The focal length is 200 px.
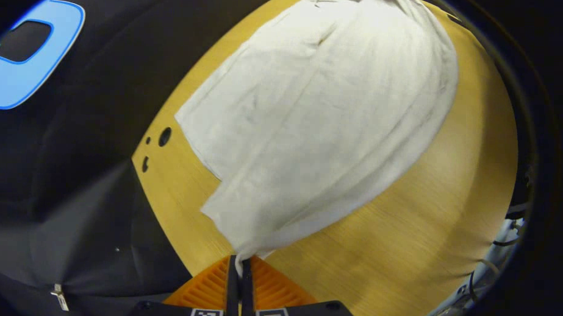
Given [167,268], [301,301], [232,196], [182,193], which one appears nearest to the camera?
[301,301]

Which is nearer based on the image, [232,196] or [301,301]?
[301,301]

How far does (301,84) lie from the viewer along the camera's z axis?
29.6 cm

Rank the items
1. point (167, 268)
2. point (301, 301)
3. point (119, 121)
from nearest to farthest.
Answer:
point (301, 301) < point (119, 121) < point (167, 268)

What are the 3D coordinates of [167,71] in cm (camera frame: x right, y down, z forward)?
(-29.6, -28.2, 42.2)

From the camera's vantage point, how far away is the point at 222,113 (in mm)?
350

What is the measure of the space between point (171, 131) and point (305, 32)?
16.15 inches

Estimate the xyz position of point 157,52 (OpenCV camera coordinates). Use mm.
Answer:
(-290, -319, 354)

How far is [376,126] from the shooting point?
0.730 feet

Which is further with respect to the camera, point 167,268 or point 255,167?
point 167,268

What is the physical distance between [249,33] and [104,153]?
56.6cm

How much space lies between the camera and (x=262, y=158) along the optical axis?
270mm

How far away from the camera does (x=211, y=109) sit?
0.369m

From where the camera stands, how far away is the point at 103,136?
1.136 ft

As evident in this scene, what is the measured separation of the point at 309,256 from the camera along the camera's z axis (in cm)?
20.0

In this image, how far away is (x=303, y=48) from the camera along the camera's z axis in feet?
1.077

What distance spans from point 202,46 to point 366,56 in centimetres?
45.8

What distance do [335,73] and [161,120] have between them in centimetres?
45.8

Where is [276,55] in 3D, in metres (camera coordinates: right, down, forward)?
(0.000, -0.240, 0.354)

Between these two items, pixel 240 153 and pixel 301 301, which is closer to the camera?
pixel 301 301

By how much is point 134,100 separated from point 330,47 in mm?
484

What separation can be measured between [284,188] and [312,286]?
0.474 feet

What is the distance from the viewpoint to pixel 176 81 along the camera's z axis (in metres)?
0.475
